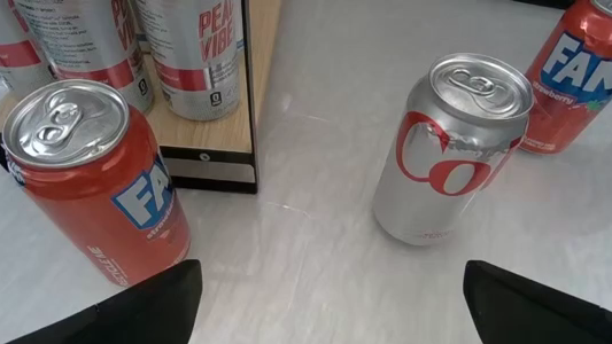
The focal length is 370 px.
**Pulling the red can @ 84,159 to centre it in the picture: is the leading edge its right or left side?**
right

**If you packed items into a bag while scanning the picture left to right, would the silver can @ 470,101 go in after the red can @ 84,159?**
yes

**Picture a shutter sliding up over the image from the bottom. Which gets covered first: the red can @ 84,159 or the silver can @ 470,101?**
the red can

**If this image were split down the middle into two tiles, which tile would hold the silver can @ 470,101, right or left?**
right

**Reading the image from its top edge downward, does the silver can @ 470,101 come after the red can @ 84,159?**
no

